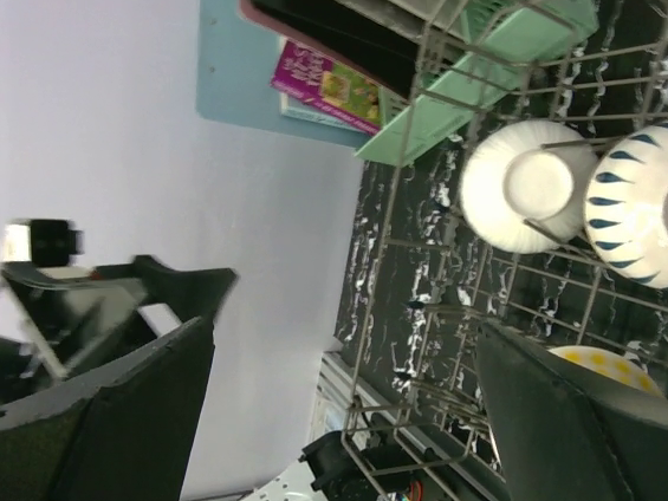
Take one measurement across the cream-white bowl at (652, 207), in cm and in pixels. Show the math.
Actual size ≈ 10.0 cm
Opposite edges: (652, 125), (652, 286)
Size in the image = 286 − 125 = 161 px
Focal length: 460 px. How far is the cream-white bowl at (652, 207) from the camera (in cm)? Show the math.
Depth = focal length × actual size / size in the image = 460 × 10.0 / 161 = 28.6 cm
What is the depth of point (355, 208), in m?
0.85
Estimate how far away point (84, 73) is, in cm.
63.3
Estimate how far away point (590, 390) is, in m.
0.09
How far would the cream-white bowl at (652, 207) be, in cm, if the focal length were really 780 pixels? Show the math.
Depth = focal length × actual size / size in the image = 780 × 10.0 / 161 = 48.4 cm
